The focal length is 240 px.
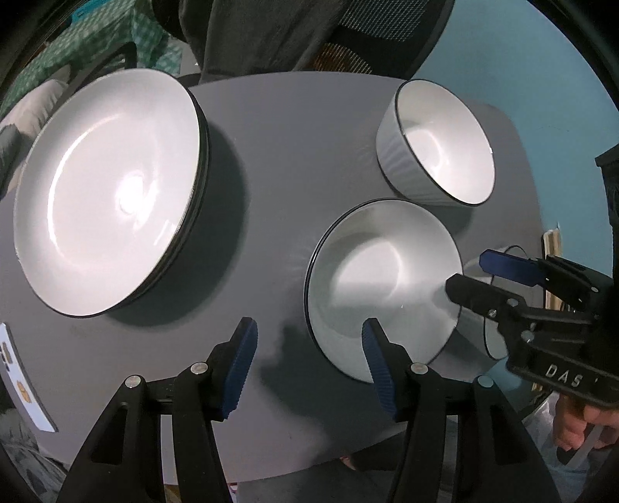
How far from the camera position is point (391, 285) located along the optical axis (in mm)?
171

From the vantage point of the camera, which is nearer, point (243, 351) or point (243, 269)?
point (243, 351)

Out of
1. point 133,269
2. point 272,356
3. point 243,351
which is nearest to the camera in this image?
point 243,351

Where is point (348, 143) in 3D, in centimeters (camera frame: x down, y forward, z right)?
(-9.1, 16.7, 3.1)

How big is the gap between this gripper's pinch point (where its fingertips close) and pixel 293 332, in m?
0.032

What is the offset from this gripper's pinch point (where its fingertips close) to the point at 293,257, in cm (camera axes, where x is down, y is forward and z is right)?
(-3.7, 2.7, -0.9)

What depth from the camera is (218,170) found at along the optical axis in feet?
0.478

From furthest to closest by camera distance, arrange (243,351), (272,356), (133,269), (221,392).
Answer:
(272,356), (133,269), (243,351), (221,392)

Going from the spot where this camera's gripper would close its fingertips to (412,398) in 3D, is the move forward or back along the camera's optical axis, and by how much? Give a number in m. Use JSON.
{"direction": "back", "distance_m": 0.070}

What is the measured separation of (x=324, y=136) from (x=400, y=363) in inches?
6.26

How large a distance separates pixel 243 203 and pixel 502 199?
0.296 metres

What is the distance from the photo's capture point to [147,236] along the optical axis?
128 millimetres

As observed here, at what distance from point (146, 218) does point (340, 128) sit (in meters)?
0.157

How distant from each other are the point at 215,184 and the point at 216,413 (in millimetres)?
135

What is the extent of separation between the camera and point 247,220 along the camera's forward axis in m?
0.151

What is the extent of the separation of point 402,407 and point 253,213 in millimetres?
136

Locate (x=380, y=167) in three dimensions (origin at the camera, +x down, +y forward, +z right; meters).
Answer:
(-0.074, 0.173, 0.057)

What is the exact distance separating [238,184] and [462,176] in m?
0.187

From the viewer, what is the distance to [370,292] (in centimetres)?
16.7

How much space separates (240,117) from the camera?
0.486ft

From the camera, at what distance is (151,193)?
0.130m

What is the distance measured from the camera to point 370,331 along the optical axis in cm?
9.7

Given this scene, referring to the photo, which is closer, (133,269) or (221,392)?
(221,392)

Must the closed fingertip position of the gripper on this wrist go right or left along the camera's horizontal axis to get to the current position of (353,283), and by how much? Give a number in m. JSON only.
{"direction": "right", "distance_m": 0.032}

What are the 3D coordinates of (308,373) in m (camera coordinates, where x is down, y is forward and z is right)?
(0.082, 0.160, 0.001)

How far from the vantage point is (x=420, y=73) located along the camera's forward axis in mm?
204

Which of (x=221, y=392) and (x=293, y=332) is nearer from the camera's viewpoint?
(x=221, y=392)
